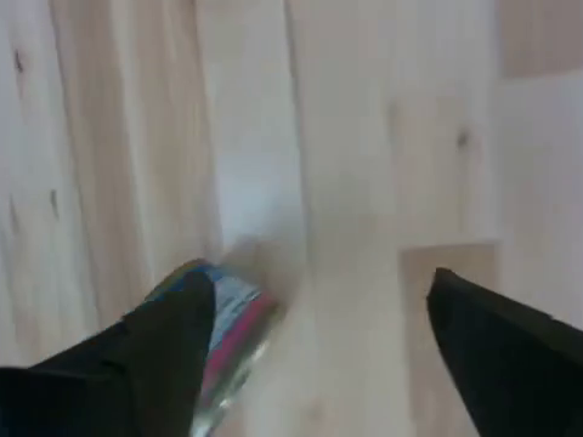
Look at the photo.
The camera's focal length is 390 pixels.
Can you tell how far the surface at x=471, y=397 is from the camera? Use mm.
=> 85 mm
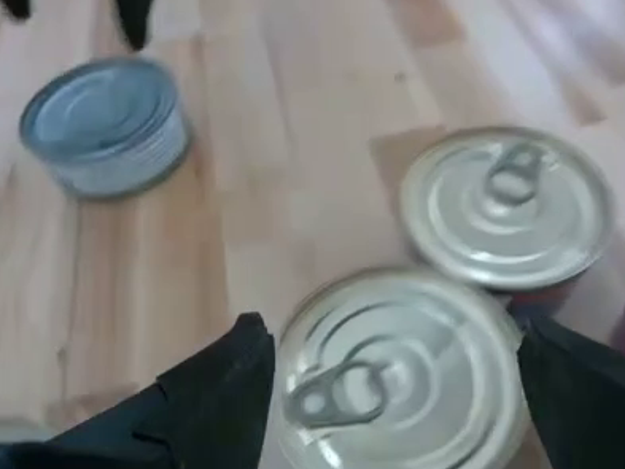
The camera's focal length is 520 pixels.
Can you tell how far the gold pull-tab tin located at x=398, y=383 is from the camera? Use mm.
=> 170 mm
